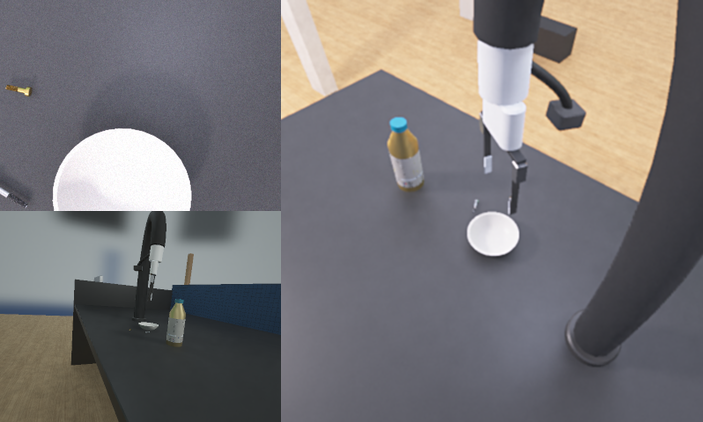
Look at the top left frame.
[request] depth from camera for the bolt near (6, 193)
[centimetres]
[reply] The camera is 28.1 centimetres from the bolt near (6, 193).
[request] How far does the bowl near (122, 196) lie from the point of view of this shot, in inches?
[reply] Its depth is about 11.1 inches.
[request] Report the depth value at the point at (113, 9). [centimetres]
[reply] Somewhere near 27.9 centimetres.
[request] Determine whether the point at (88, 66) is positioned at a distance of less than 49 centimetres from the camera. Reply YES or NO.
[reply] YES
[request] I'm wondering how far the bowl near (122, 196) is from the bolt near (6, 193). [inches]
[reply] They're about 3.5 inches apart.
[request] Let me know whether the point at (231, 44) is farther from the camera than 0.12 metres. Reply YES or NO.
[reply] YES
